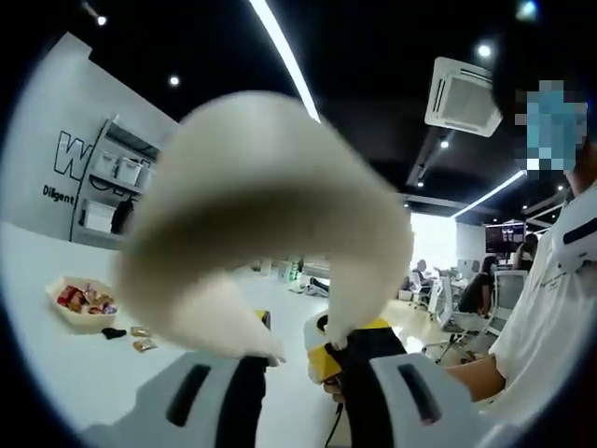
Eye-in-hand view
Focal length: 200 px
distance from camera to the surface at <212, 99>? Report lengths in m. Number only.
2.316

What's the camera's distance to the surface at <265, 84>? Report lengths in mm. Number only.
2062

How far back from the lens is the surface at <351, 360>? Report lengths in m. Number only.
0.061

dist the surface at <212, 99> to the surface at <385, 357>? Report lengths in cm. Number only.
329.9

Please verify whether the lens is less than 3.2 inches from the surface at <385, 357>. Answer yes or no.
yes

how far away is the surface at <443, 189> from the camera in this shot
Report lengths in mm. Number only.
4000

